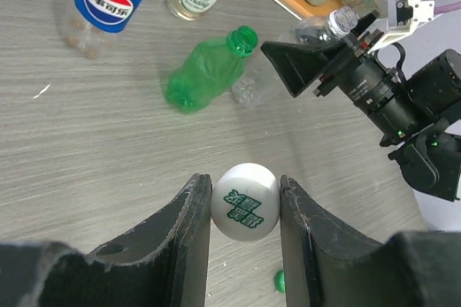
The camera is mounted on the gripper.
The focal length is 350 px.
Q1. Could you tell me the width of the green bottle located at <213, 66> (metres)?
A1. 0.058m

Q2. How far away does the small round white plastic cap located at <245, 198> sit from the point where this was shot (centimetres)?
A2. Around 13.7cm.

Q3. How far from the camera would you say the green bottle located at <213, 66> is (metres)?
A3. Depth: 0.383m.

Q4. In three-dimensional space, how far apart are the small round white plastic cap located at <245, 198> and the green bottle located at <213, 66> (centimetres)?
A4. Approximately 27.1cm.

